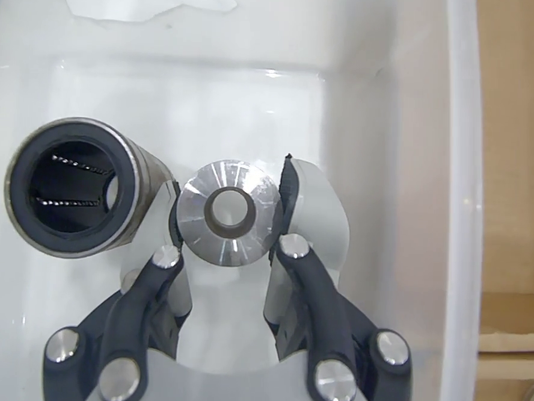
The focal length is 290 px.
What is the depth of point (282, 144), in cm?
17.6
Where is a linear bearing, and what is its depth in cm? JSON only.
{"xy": [73, 230], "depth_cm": 11.1}
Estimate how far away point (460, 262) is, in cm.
7.6
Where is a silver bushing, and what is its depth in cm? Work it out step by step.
Position in the image: (201, 215)
Edges: (221, 266), (235, 160)
Size in pixels = √((235 − 221)² + (266 − 160)²) = 107 px
Actual size ≈ 4.2 cm
Distance = focal length × actual size ÷ size in pixels = 290 × 4.2 ÷ 107 = 11.4 cm
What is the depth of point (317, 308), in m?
0.072
